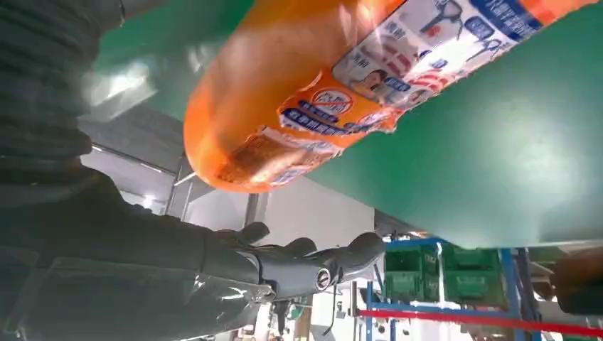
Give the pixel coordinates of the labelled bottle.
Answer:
(342, 85)

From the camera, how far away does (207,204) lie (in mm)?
1378

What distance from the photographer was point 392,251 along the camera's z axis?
2965mm
